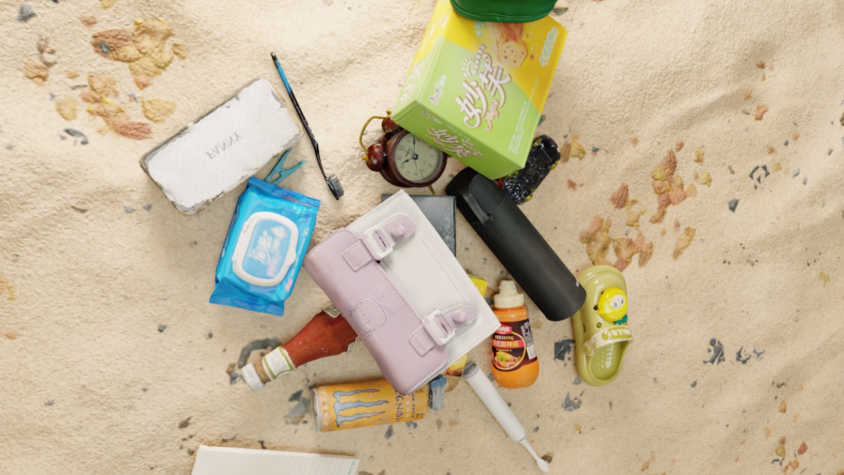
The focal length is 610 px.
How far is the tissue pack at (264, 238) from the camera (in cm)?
71.4
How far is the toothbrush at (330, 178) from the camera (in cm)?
72.8
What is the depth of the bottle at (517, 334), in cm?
84.2
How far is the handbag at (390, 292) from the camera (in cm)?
70.3
